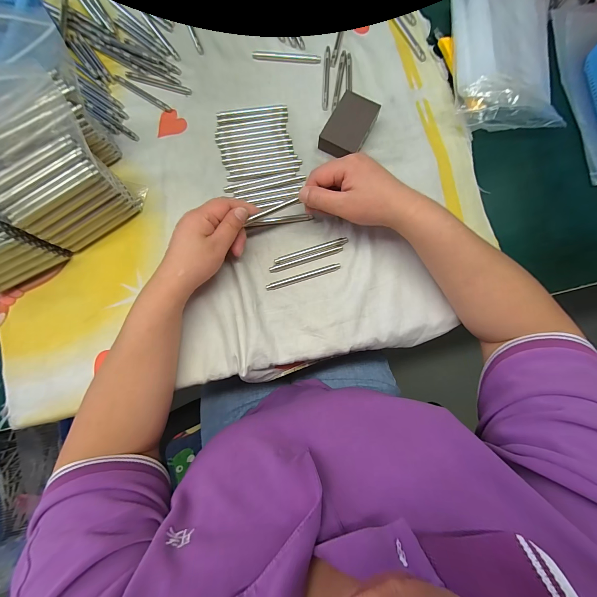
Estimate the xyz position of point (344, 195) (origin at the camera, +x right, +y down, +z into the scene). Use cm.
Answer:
(4.7, -10.3, 27.6)

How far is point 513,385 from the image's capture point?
0.802 ft

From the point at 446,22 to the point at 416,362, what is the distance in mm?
1012

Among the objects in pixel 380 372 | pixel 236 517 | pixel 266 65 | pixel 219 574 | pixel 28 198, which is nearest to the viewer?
pixel 219 574

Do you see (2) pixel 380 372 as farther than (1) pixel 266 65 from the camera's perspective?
Yes

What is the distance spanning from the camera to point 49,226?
291 millimetres

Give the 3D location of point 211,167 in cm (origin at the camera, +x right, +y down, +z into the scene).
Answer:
(-11.4, -17.1, 35.9)

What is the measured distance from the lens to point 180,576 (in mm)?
168

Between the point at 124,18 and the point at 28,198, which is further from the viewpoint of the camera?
the point at 124,18

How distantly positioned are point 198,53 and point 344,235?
332 millimetres

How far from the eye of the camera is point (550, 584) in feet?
0.442

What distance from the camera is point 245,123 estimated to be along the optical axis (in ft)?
1.198

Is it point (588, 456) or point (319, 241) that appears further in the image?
point (319, 241)

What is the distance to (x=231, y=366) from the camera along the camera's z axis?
31.9cm

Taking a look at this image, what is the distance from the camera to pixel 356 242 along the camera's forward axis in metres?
0.345

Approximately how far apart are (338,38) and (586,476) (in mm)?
531

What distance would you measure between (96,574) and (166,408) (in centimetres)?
13.9

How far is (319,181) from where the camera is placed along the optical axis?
0.979ft

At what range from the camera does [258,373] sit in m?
0.341

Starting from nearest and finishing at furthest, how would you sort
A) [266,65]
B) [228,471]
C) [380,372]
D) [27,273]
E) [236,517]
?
[236,517] < [228,471] < [27,273] < [266,65] < [380,372]

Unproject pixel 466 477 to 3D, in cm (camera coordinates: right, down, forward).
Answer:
(11.8, 12.6, 19.3)

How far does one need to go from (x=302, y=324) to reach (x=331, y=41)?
396 millimetres

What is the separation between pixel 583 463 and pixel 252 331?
0.920ft
